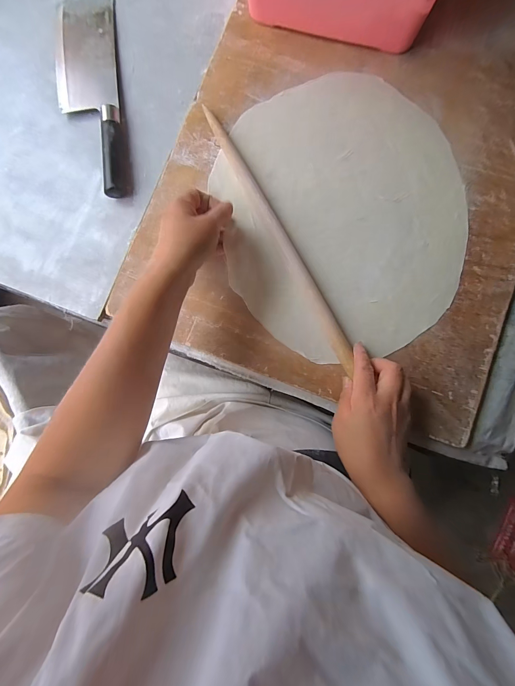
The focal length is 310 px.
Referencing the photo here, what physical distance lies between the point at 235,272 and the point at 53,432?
246mm

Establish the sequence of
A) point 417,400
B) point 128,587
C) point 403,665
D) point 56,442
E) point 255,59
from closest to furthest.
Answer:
1. point 128,587
2. point 403,665
3. point 56,442
4. point 417,400
5. point 255,59

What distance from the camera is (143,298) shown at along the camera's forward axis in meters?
0.272

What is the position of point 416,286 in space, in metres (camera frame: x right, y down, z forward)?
(0.196, -0.070, 0.383)

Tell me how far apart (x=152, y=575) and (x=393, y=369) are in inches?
10.94

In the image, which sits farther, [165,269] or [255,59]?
[255,59]

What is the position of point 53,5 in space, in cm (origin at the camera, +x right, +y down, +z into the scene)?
(-27.4, -45.5, 41.7)

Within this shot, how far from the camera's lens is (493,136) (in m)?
0.394

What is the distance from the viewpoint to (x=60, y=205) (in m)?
0.401

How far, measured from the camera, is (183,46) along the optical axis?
418 mm

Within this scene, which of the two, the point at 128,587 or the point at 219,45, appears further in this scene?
the point at 219,45

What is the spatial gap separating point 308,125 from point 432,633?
49.3 centimetres

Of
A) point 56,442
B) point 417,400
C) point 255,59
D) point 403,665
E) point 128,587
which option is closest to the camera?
point 128,587

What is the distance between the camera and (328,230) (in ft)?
1.260

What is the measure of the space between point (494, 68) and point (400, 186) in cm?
20.1

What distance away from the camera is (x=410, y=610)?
165 millimetres

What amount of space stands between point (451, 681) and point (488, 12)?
26.58 inches

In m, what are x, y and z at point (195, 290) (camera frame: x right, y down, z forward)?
(-0.077, -0.065, 0.383)

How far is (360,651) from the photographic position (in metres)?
0.145

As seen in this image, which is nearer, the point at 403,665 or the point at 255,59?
the point at 403,665

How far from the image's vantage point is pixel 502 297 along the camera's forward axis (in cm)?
37.6

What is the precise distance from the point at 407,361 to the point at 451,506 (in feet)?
2.804

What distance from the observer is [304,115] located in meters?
0.401
